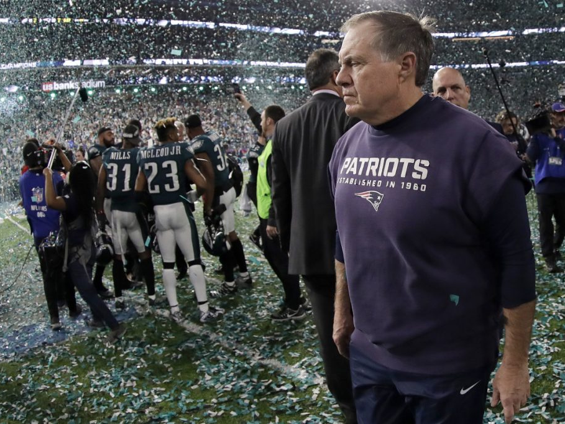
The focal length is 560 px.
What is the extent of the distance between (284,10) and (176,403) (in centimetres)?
2469

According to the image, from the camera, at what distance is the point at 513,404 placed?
1.58 metres

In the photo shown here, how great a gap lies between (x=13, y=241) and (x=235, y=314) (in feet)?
22.8

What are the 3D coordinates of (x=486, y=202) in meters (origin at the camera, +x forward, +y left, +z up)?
(1.48, -0.55, 0.03)

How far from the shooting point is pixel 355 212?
1685mm

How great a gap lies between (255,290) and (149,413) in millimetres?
2689

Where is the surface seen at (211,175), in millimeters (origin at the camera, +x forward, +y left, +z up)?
(5704, 727, 370)

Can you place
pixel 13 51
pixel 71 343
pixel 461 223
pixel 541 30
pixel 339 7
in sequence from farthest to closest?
pixel 541 30
pixel 339 7
pixel 13 51
pixel 71 343
pixel 461 223

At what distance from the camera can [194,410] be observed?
3.77 meters

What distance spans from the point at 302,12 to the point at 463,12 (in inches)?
419

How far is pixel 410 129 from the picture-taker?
63.9 inches

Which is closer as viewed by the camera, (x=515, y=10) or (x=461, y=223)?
(x=461, y=223)

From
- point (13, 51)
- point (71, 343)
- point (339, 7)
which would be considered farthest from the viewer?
point (339, 7)

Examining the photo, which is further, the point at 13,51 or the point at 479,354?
the point at 13,51

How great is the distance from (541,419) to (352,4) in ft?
85.7

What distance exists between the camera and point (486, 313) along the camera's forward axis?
1601mm

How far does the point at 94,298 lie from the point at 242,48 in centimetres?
2557

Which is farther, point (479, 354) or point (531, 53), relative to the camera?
point (531, 53)

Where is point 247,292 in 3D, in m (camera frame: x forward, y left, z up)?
(6.32, 0.39, -0.91)

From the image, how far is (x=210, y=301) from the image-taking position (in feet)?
20.1

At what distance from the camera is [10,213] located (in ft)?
40.9

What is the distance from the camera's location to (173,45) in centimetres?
2611

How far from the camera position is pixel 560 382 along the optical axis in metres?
3.55
